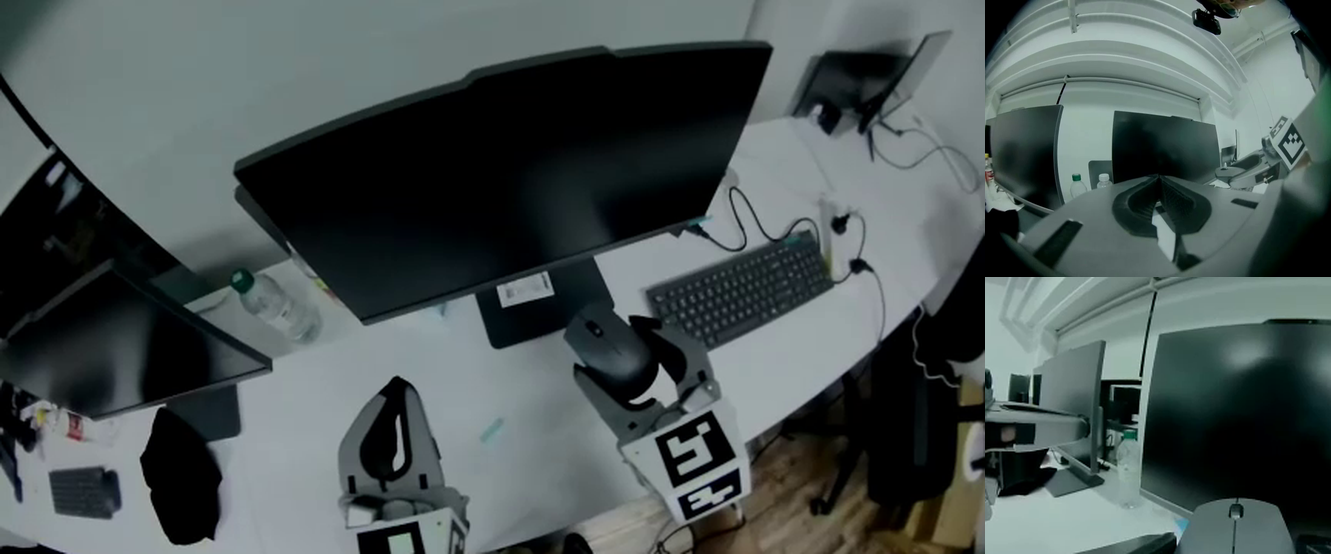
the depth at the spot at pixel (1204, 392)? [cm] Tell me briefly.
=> Its depth is about 28.3 cm.
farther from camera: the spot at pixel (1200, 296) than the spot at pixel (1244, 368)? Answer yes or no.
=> yes
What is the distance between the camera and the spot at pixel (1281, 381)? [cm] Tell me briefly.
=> Approximately 20.0 cm.
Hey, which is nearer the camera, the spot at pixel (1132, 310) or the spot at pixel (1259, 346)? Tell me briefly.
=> It looks like the spot at pixel (1259, 346) is nearer.
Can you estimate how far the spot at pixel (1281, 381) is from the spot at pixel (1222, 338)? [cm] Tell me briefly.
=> Estimated: 11.4 cm.
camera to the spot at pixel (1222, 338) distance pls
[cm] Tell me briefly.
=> 26.9 cm from the camera.
